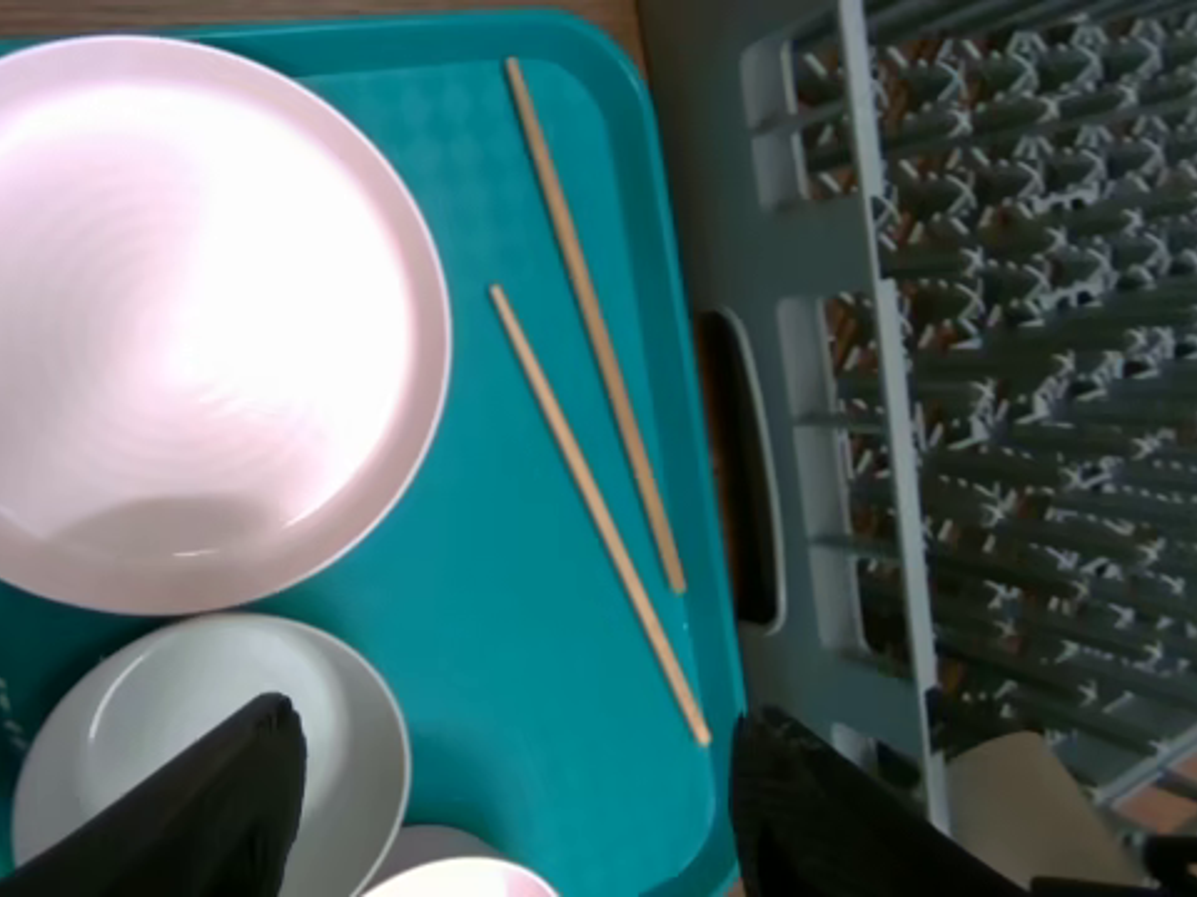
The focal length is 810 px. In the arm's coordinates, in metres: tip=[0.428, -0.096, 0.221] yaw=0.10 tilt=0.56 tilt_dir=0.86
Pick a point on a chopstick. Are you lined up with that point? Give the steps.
Chopstick: at (587, 300)
Going straight down, the gripper lands at: (266, 494)
Error right in the image: about 0.131 m
Error up in the image: about 0.076 m
Image right, in the arm's axes = (cos(yaw), sin(yaw)) = (cos(0.10), sin(0.10)) = (0.995, 0.100)
Image up, in the arm's axes = (-sin(yaw), cos(yaw)) = (-0.100, 0.995)
Move = error right * image right + error up * image up = 0.131 * (0.995, 0.100) + 0.076 * (-0.100, 0.995) = (0.123, 0.089) m
Goal = tip + move = (0.428, -0.096) + (0.123, 0.089) = (0.551, -0.007) m
Distance to move = sqrt(0.123^2 + 0.089^2) = 0.152 m
Lined up (within 0.02 m)? 0.152 >= 0.02, so no
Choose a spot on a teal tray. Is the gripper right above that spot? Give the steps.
Teal tray: at (477, 599)
Going straight down, the gripper lands at: (266, 494)
Error right in the image: about 0.085 m
Error up in the image: about -0.049 m
Image right, in the arm's axes = (cos(yaw), sin(yaw)) = (cos(0.10), sin(0.10)) = (0.995, 0.100)
Image up, in the arm's axes = (-sin(yaw), cos(yaw)) = (-0.100, 0.995)
Move = error right * image right + error up * image up = 0.085 * (0.995, 0.100) + (-0.049) * (-0.100, 0.995) = (0.089, -0.040) m
Goal = tip + move = (0.428, -0.096) + (0.089, -0.040) = (0.517, -0.136) m
Distance to move = sqrt(0.089^2 + (-0.040)^2) = 0.098 m
Lined up (within 0.02 m)? 0.098 >= 0.02, so no
